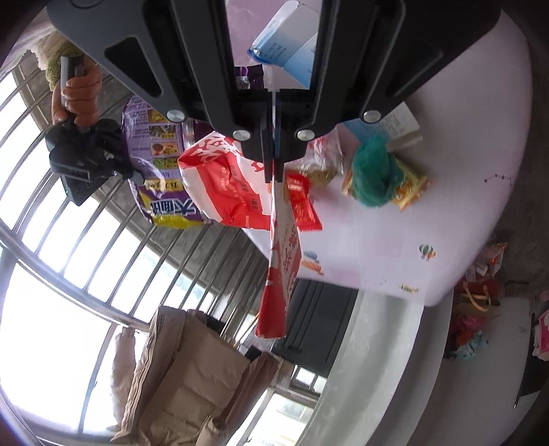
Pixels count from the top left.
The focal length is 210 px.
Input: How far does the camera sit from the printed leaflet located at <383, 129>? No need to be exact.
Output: About 18 centimetres
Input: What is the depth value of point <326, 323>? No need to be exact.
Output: About 92 centimetres
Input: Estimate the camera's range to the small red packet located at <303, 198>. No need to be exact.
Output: About 33 centimetres
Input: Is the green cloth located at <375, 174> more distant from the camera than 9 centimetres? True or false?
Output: True
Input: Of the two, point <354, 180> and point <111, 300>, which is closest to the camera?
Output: Point <354, 180>
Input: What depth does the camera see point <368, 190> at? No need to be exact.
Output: About 19 centimetres
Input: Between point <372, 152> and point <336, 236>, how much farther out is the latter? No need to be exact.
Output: About 25 centimetres
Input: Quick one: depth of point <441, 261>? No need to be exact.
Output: About 33 centimetres
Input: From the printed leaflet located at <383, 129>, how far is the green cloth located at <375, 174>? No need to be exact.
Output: About 5 centimetres
